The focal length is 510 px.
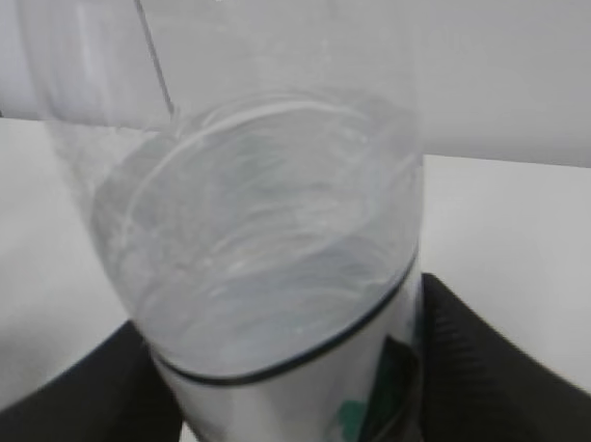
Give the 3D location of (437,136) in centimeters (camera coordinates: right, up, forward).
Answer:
(10.7, 6.4, 38.0)

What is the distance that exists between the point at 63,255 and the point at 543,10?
1.076ft

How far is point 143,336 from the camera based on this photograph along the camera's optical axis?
94mm

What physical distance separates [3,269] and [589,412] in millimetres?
335

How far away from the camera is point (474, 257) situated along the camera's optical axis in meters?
0.250

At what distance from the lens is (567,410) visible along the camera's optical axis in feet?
0.224

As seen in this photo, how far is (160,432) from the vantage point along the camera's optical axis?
89 mm

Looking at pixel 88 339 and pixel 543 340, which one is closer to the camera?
pixel 543 340

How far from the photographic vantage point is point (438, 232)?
0.271 meters

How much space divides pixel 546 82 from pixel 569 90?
15 millimetres

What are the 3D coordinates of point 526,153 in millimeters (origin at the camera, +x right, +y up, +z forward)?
(162, 48, 355)

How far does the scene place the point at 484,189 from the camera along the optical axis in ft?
0.982

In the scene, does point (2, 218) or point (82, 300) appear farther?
point (2, 218)

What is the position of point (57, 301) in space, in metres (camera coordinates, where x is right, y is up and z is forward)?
(-0.129, -0.043, 0.283)

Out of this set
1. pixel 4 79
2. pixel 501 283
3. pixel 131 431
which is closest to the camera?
pixel 131 431

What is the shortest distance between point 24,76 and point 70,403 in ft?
2.004

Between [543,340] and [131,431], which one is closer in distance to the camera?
[131,431]

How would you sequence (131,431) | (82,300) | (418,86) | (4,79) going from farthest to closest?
1. (4,79)
2. (418,86)
3. (82,300)
4. (131,431)

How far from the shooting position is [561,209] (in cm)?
27.0

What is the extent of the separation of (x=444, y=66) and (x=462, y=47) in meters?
0.018

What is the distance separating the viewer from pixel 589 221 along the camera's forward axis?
0.844 ft

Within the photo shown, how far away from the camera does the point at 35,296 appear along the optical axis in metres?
0.291

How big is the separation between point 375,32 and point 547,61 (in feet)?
0.371
